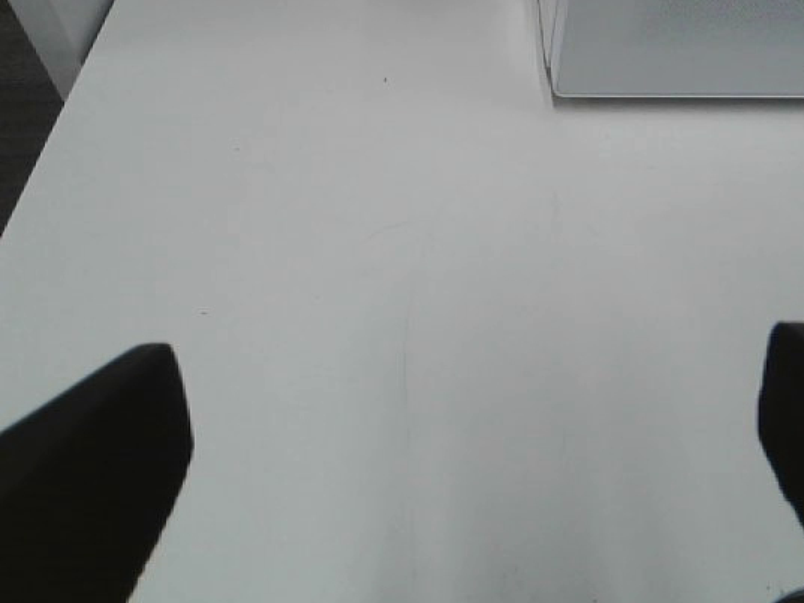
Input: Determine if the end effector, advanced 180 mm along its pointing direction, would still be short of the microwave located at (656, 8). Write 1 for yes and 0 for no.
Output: 1
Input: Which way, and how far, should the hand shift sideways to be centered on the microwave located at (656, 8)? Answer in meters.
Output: right by 0.120
